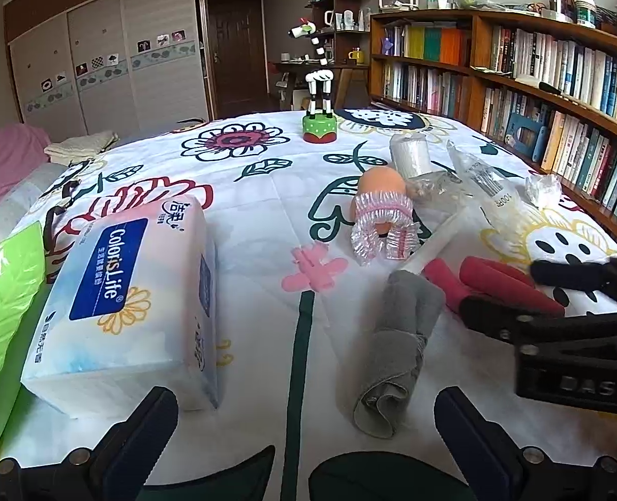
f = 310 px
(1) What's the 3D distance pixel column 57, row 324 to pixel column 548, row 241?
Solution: 0.372m
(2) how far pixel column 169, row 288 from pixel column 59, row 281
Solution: 0.078m
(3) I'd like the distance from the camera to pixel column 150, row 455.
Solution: 0.073m
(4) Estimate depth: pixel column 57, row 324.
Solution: 0.109m
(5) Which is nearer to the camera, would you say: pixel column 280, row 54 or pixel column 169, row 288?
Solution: pixel column 169, row 288
